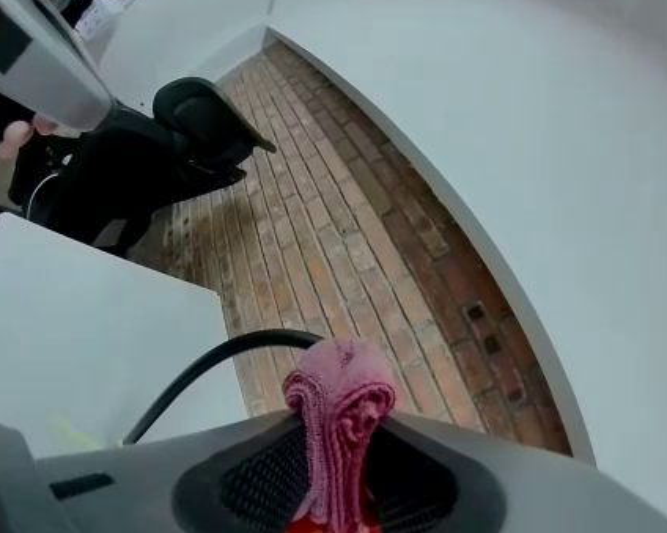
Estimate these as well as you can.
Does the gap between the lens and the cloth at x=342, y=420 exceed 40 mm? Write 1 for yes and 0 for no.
1
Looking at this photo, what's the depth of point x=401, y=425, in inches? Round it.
The camera sees point x=401, y=425 at a depth of 3 in.
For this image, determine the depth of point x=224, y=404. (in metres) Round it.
Point x=224, y=404 appears at a camera distance of 0.50 m.
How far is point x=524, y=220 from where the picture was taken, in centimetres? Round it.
In this image, the depth of point x=524, y=220 is roughly 35 cm.
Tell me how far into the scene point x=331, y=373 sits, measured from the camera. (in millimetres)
The camera sees point x=331, y=373 at a depth of 95 mm.
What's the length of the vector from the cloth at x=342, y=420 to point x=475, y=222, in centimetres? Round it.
distance from the cloth at x=342, y=420 to point x=475, y=222 is roughly 44 cm
